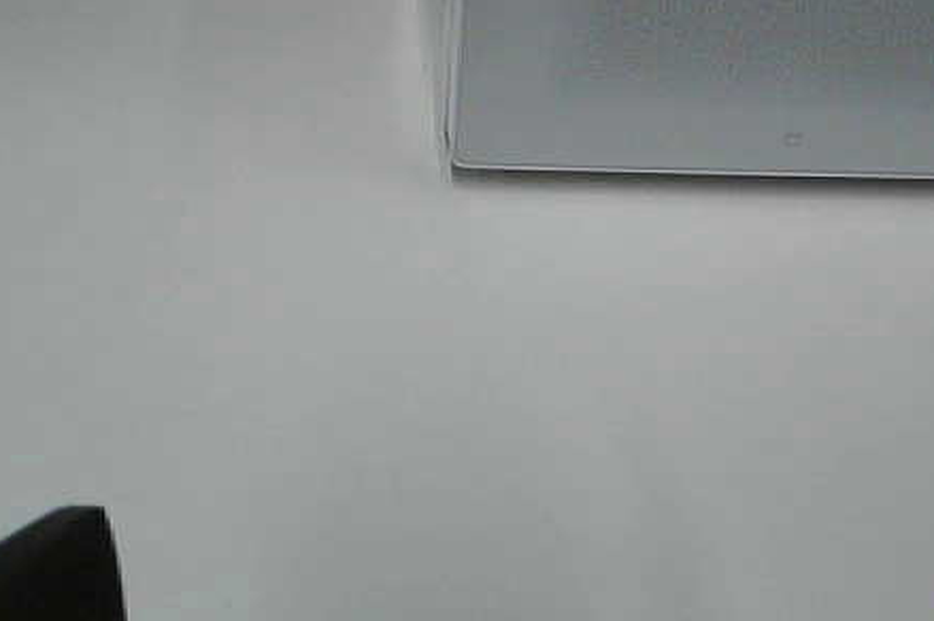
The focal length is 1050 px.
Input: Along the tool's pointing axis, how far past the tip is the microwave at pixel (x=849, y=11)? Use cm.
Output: 37.1 centimeters
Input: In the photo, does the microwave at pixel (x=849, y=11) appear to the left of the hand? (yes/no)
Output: no
